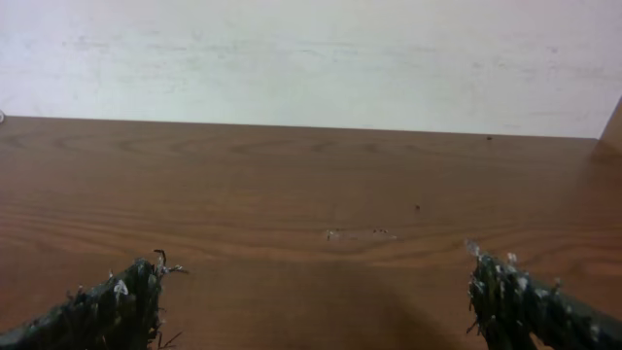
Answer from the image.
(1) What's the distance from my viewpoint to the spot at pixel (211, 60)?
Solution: about 55.9 cm
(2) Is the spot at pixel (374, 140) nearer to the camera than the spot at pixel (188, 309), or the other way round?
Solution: the spot at pixel (188, 309)
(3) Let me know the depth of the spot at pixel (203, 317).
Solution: about 26.6 cm
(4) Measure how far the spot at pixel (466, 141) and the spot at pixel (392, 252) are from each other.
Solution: about 35.4 cm
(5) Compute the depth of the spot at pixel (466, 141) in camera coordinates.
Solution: about 58.8 cm
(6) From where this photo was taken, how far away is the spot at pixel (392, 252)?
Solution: about 33.9 cm
